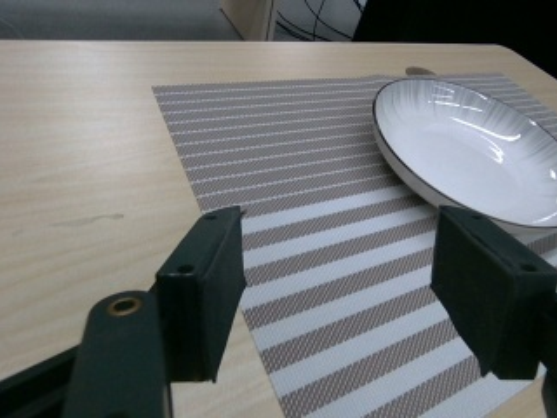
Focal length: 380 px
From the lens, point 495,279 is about 7.2 cm away.
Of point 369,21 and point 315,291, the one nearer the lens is point 315,291.
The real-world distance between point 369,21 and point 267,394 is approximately 165.4 cm.
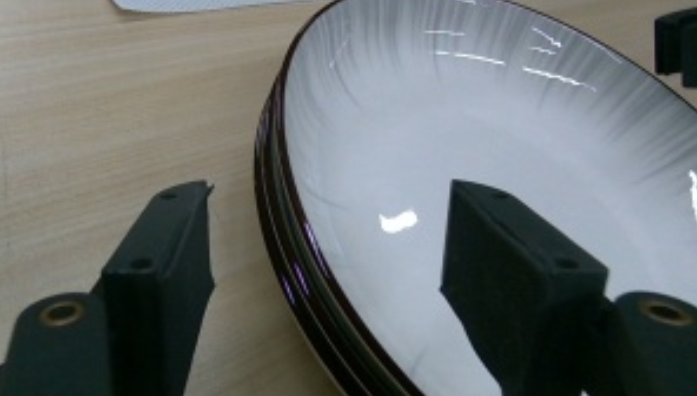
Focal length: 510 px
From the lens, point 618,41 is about 35.5 cm away.
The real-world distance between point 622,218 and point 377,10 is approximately 13.3 cm.
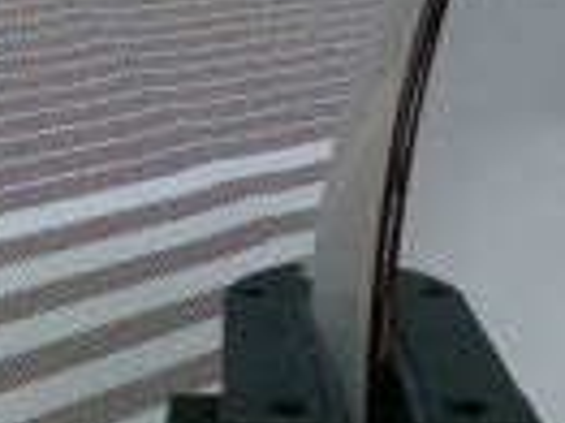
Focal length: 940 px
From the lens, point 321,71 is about 45.4 cm away.
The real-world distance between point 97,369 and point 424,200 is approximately 16.9 cm.
